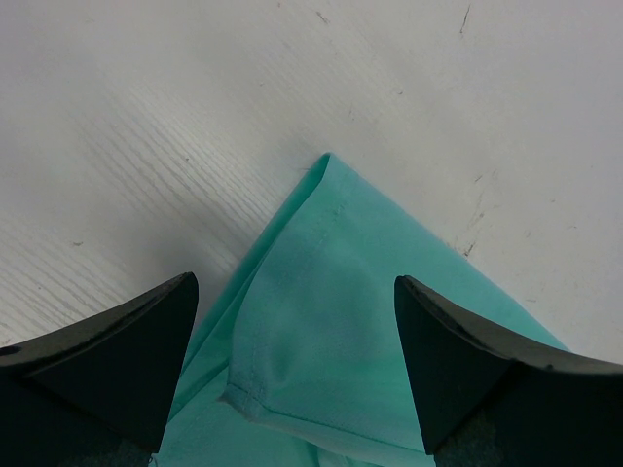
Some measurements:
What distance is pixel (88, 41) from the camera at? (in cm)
16.2 cm.

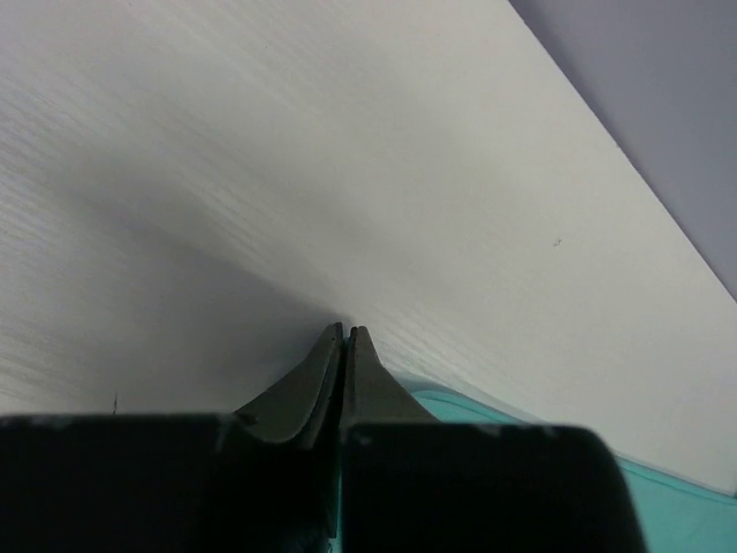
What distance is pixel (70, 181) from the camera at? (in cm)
11.3 cm.

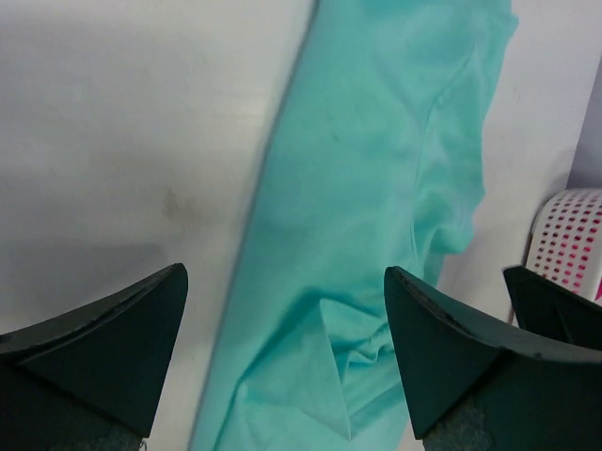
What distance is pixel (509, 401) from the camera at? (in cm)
6.1 cm.

